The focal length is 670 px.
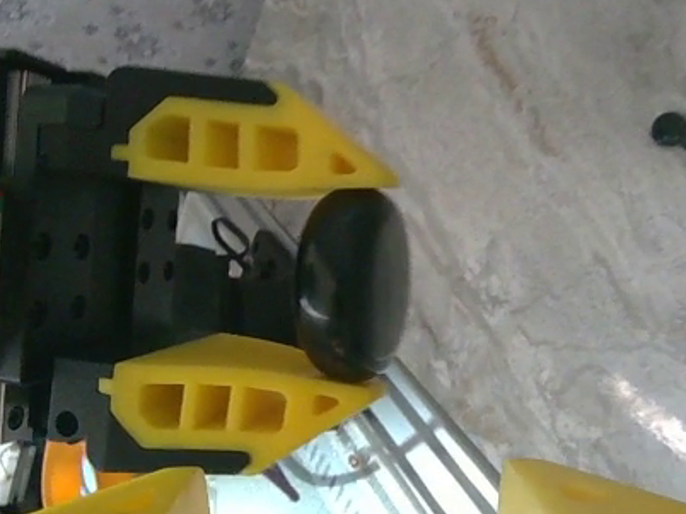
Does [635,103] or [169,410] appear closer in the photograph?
[169,410]

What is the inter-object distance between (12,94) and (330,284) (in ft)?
0.296

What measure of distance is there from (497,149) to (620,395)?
6.15 inches

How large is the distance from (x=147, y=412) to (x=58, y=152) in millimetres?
64

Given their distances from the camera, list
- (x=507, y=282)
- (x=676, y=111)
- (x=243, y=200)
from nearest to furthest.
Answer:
(x=676, y=111) < (x=507, y=282) < (x=243, y=200)

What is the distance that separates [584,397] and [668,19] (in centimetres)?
18.7

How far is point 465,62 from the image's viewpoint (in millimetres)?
424

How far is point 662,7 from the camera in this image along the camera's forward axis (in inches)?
12.38

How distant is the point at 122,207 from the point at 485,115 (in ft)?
0.893

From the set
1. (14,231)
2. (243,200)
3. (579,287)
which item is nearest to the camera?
(14,231)

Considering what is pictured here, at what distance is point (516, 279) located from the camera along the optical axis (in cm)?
37.4

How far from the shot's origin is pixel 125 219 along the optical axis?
190mm

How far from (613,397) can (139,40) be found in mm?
579

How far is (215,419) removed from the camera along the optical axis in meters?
0.159

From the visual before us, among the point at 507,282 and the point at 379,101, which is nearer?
the point at 507,282

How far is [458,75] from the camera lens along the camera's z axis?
42.7 centimetres

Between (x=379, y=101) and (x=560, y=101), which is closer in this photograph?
(x=560, y=101)

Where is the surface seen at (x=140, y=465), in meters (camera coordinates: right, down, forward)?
(-0.047, 0.048, 0.154)

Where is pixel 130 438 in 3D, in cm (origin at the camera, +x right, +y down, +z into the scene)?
(-4.9, 4.2, 15.4)

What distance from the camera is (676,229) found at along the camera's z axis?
30.1 centimetres

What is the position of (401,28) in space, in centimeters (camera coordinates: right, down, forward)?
(4.3, -16.7, 48.1)

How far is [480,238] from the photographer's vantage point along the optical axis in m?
0.399

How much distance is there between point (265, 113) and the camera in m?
0.155
